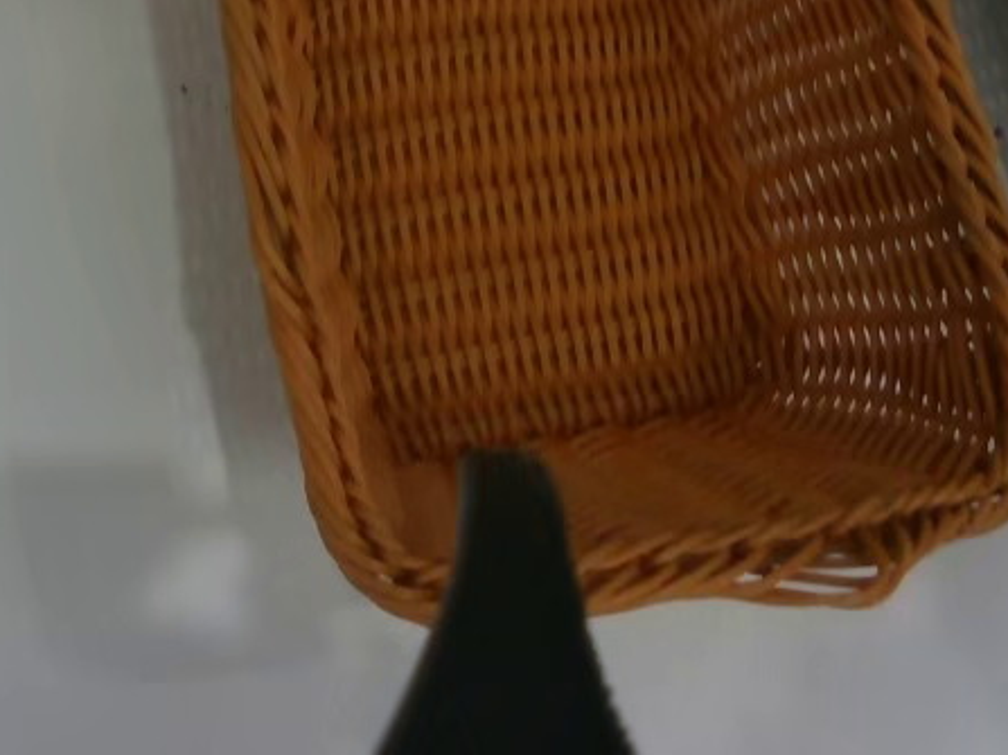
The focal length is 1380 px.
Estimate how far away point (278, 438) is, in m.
0.405
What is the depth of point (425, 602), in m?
0.308
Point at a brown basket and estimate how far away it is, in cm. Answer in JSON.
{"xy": [619, 158], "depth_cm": 43.1}
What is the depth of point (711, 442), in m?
0.401
